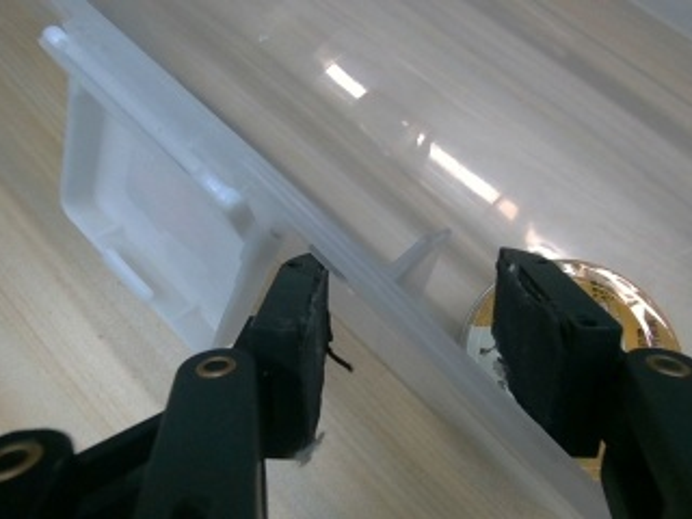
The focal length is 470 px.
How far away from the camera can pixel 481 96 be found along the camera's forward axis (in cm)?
21.0

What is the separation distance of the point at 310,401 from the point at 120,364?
12.9 centimetres

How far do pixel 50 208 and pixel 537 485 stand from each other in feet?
0.711

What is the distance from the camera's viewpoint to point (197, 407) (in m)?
0.061

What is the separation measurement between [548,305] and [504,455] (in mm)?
106

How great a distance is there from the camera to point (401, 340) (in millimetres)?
177

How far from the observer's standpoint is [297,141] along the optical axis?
0.207 metres

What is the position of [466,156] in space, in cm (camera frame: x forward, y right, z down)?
(20.0, 5.2, -4.4)

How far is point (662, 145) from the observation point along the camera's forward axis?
198mm

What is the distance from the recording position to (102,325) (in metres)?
0.183

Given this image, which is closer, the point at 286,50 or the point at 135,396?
the point at 135,396

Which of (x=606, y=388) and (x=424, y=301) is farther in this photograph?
(x=424, y=301)

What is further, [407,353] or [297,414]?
[407,353]

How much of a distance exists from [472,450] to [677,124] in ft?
0.555

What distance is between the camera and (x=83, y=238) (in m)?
0.195

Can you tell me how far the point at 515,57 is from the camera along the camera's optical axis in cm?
21.6

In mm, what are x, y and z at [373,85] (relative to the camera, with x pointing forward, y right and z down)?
(214, 13, -80)
